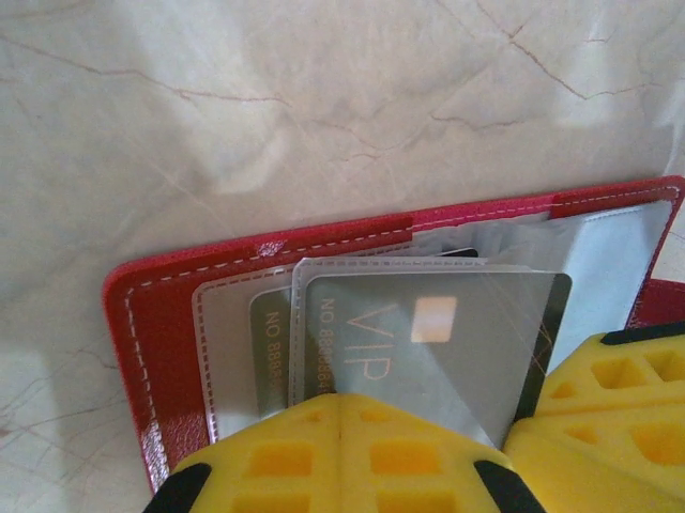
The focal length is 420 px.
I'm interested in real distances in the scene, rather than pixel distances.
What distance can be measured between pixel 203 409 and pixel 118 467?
2.2cm

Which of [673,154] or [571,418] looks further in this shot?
[673,154]

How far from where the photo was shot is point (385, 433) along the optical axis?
0.07 m

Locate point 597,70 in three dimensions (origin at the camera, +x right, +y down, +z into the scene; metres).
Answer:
(0.059, -0.043, 0.094)

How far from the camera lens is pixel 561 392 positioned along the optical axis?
0.10 m

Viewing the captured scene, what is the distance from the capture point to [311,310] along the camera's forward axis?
0.08 m

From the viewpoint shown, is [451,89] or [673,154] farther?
[673,154]

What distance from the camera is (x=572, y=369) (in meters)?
0.11

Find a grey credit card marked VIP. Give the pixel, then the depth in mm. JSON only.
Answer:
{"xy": [428, 342], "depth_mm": 91}

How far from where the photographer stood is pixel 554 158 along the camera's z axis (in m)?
0.10

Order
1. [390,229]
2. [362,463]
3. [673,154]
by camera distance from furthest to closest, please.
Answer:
[673,154] > [390,229] > [362,463]

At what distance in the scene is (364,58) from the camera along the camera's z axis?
0.07 m

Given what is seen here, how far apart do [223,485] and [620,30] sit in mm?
119

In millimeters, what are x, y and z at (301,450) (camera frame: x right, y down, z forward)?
(-6, 32, 70)

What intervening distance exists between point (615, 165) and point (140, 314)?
0.12 meters

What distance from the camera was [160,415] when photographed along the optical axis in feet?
0.25

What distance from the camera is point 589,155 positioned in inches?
4.21

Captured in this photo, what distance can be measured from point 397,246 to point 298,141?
3.1cm
